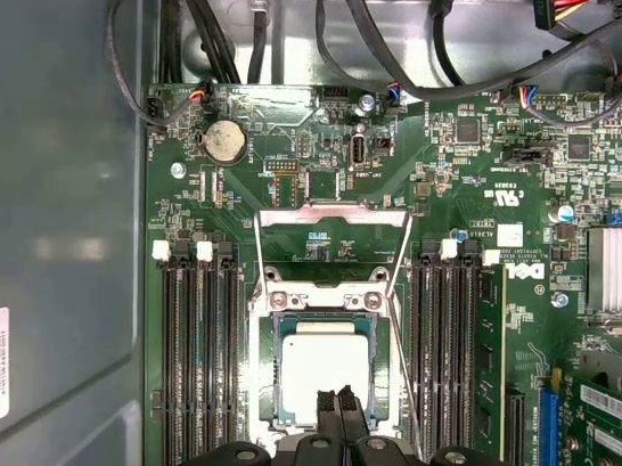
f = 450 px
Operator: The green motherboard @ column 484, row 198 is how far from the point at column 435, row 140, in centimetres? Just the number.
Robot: 3.9
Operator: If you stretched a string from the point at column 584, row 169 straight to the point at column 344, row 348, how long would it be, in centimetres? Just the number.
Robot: 15.4
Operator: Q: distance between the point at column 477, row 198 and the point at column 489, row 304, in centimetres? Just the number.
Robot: 5.5
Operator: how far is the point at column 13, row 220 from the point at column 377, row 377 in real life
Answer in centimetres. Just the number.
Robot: 17.0
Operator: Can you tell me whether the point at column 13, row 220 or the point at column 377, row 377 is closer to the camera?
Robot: point at column 13, row 220
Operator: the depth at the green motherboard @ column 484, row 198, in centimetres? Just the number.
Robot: 23.1
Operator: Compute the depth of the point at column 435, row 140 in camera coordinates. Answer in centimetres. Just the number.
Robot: 23.1
